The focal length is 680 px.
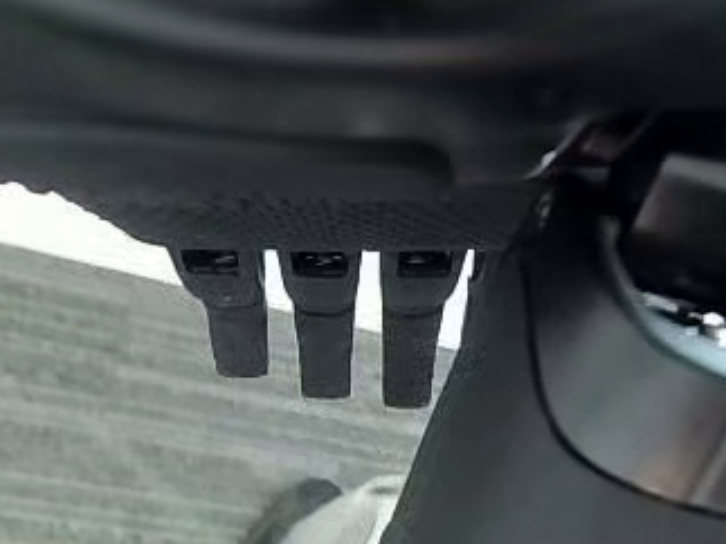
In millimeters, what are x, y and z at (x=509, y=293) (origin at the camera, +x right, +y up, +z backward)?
(14, -2, -63)

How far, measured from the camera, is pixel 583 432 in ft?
0.18

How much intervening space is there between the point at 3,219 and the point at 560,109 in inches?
25.92

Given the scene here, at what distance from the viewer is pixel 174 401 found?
57.5 cm

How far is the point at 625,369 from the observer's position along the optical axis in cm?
5.3

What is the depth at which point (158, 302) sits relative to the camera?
619 millimetres

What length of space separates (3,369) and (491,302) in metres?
0.58

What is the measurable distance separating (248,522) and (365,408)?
14.8 centimetres

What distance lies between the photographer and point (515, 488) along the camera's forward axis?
61mm

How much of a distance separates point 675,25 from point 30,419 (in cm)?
58.4

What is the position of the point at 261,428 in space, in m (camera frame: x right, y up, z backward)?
(-0.089, -0.137, -0.583)

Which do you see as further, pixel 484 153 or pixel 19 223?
pixel 19 223

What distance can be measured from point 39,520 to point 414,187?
545 millimetres

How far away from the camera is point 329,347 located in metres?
0.16

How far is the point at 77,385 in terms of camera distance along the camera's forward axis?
1.841 ft

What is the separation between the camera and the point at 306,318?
14.7cm

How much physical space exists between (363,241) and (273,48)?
0.03m

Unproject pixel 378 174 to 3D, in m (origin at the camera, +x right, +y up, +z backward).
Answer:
(0.001, 0.008, -0.062)

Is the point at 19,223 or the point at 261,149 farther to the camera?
the point at 19,223

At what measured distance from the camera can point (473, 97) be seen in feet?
0.18

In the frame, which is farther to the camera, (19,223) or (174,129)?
(19,223)
